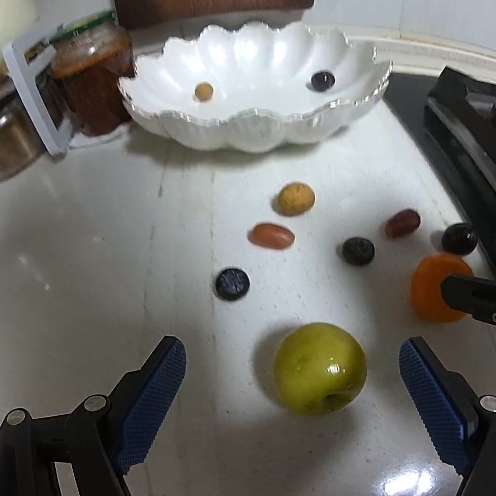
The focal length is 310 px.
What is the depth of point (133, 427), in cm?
6.7
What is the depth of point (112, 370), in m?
0.169
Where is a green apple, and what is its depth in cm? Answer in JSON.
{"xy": [319, 363], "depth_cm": 13.5}
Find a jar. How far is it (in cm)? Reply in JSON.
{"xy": [93, 51], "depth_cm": 22.6}
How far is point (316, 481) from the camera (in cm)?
13.8
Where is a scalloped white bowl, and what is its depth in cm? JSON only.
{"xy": [266, 60], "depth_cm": 37.1}
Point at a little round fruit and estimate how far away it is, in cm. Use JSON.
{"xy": [429, 306], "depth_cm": 17.5}
